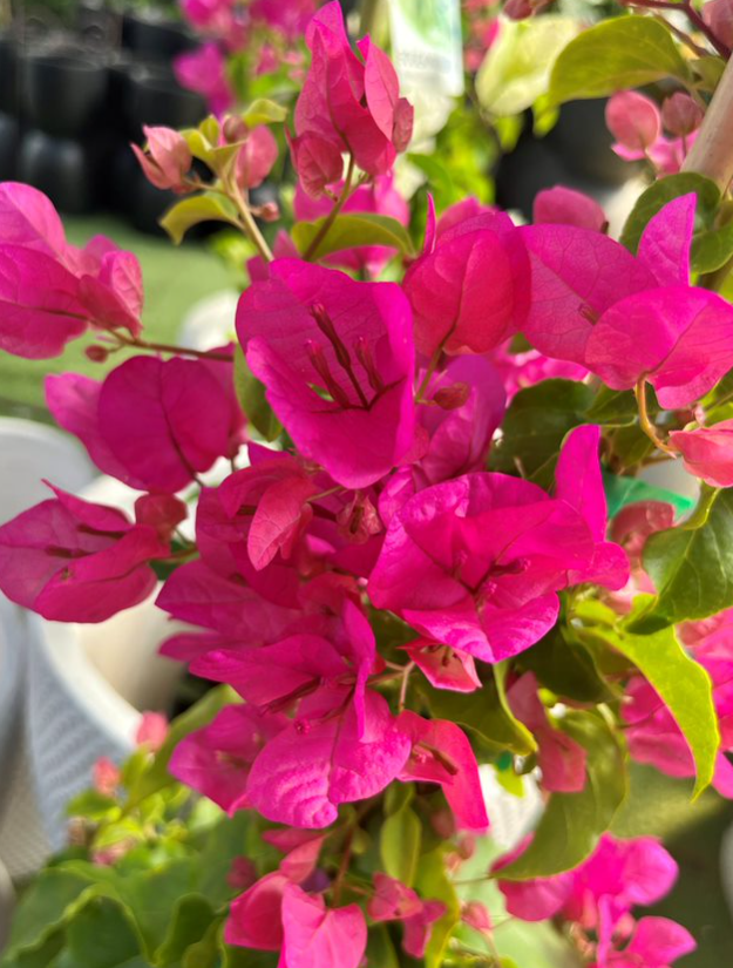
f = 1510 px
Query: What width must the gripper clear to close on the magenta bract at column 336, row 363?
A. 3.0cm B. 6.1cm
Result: A
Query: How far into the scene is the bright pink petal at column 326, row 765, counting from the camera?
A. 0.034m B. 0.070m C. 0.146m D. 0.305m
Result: D
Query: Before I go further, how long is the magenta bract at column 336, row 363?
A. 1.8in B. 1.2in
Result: A
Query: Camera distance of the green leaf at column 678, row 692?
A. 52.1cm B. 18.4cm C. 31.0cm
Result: C
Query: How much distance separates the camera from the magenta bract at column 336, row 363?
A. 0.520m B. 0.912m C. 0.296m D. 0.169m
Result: C
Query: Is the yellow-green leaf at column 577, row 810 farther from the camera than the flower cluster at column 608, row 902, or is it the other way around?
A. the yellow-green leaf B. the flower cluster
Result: B
